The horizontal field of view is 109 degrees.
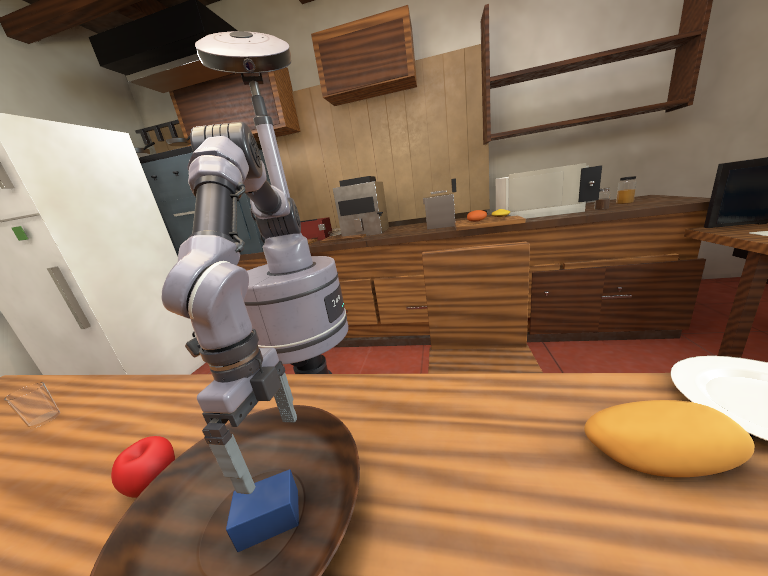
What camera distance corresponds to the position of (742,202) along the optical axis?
1.574 m

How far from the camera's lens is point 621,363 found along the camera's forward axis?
1.789m

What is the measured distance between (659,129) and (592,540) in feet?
11.125

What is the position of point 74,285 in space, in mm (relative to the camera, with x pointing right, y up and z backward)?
(-1954, 16, -1739)

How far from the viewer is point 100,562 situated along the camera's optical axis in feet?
1.184

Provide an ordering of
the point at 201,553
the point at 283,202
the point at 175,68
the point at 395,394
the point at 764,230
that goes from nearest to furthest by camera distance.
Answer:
the point at 201,553 → the point at 395,394 → the point at 283,202 → the point at 764,230 → the point at 175,68

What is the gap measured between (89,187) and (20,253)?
56.5cm

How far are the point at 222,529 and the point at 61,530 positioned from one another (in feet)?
1.005

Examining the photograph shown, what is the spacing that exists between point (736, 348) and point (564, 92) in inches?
89.23

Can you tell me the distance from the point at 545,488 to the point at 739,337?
2020 millimetres

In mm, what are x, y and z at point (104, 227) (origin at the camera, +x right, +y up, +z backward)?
(-1916, 415, -1888)

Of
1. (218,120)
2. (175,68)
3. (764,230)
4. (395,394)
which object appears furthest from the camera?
(218,120)

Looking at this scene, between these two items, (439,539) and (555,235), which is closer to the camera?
(439,539)

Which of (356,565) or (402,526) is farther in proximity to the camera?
(402,526)

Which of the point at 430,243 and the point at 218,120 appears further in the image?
the point at 218,120

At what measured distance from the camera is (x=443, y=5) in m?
2.361

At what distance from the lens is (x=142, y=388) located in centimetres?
85.5

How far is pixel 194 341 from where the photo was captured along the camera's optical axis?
1.306ft

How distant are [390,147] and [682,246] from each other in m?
2.355

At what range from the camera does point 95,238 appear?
72.24 inches

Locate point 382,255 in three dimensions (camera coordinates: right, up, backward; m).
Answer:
(-0.012, 0.256, -2.167)

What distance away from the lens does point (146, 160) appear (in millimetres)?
2249

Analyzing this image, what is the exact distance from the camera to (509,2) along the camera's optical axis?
2279 mm
